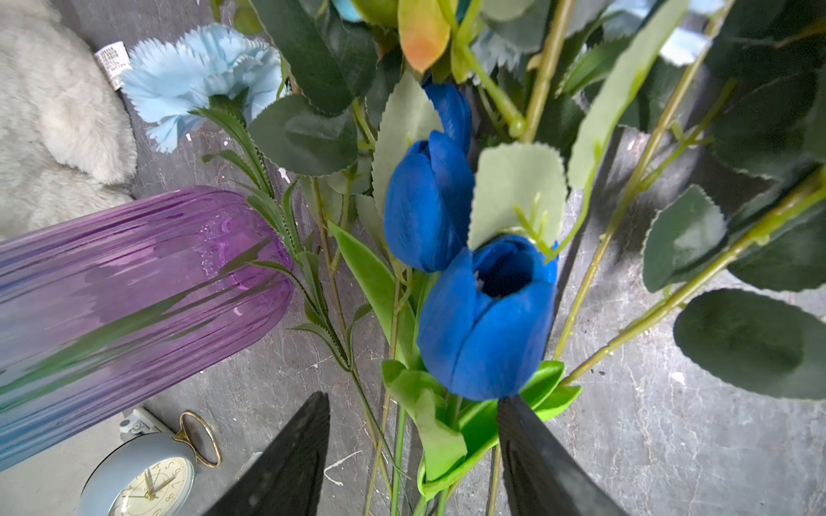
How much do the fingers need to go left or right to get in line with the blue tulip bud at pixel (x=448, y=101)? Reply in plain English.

Should be 1.4 cm right.

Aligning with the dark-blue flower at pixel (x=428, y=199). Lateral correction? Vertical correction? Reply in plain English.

0.5 cm right and 6.0 cm up should do it.

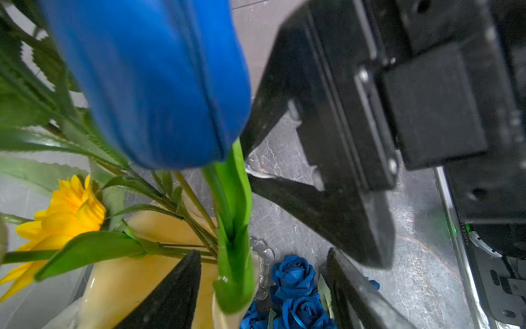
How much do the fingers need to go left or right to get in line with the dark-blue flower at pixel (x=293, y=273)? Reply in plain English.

Should be 4.5 cm right.

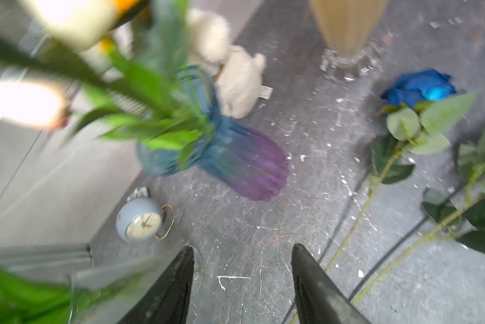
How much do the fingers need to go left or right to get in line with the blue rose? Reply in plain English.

Should be 21.7 cm right.

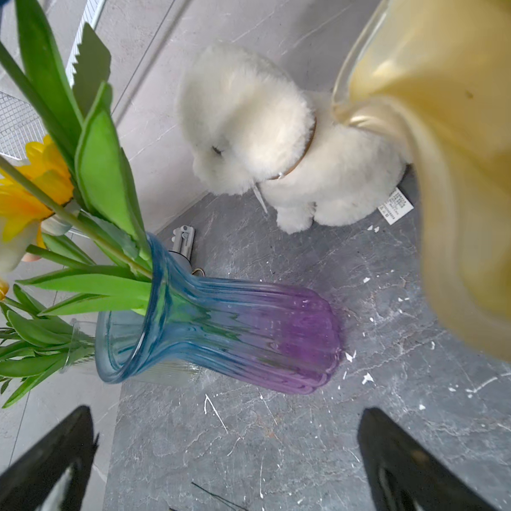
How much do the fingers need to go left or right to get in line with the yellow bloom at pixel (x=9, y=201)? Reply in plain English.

Should be 10.7 cm left.

